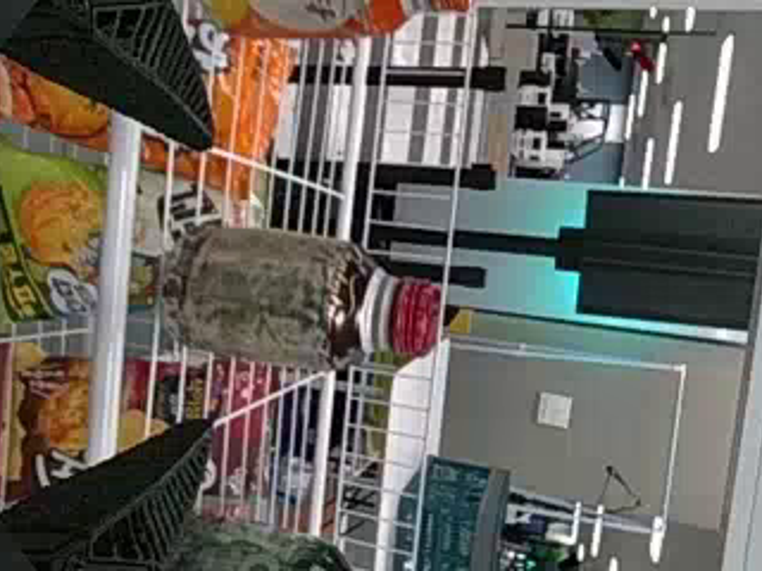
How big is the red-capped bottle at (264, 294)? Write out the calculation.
True span: about 13.1 cm
Edges: (163, 278), (442, 324)
Span in pixels = sqrt((442 - 163)^2 + (324 - 278)^2) = 283 px
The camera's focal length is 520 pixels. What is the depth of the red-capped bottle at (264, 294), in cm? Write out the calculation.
Distance = focal length * true span / span in pixels = 520 * 13.1 / 283 = 24.1 cm
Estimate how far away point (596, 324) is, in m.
1.98
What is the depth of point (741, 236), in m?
1.23
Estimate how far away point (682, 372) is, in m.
1.85
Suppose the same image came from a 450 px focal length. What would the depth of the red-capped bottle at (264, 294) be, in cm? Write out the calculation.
Distance = focal length * true span / span in pixels = 450 * 13.1 / 283 = 20.8 cm
